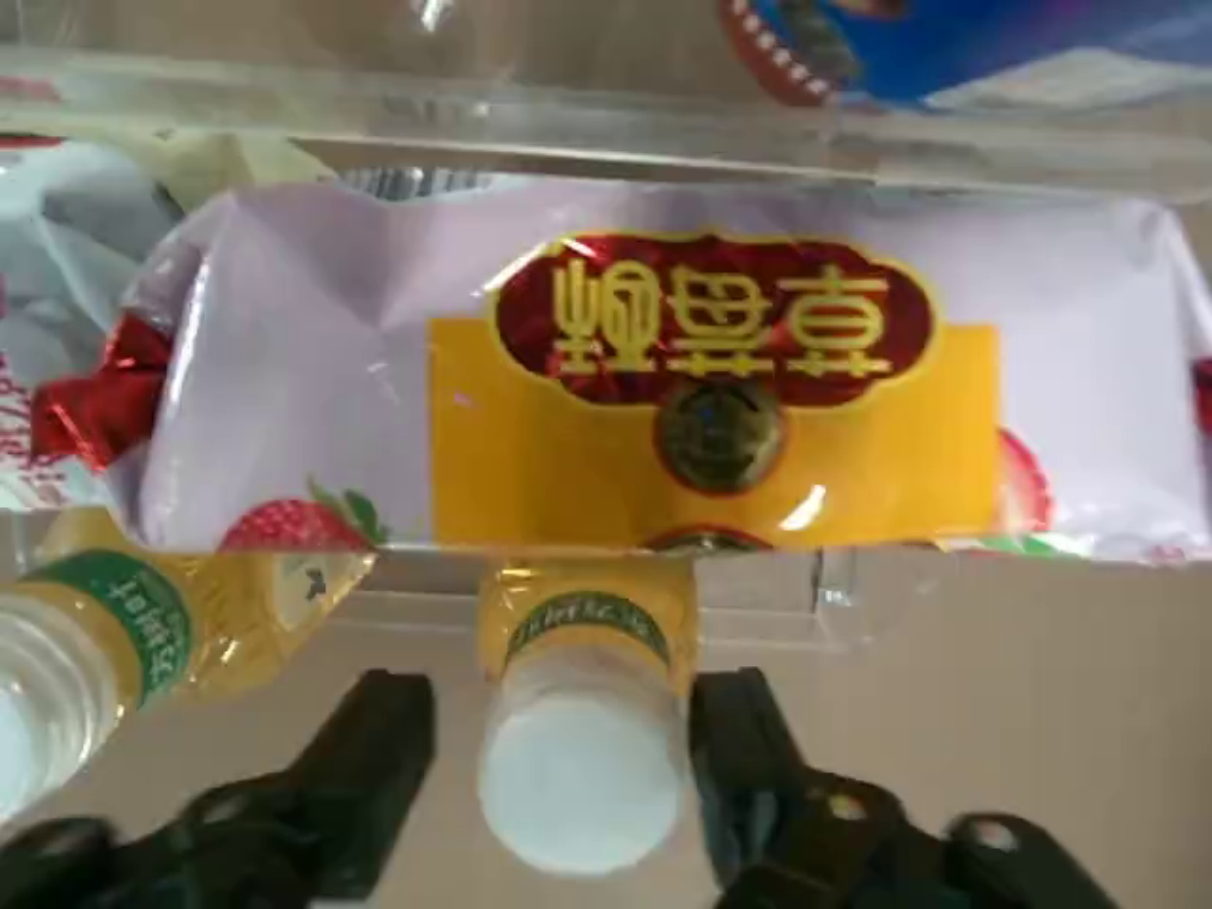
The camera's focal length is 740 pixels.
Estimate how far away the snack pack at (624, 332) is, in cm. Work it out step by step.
True size: about 5.3 cm
Endpoints: (623, 547), (626, 184)
Apparent size = sqrt((626 - 623)^2 + (547 - 184)^2) = 363 px
Depth = focal length * true size / apparent size = 740 * 5.3 / 363 = 10.8 cm
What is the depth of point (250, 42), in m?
0.24
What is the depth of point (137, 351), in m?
0.11
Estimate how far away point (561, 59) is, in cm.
24.6
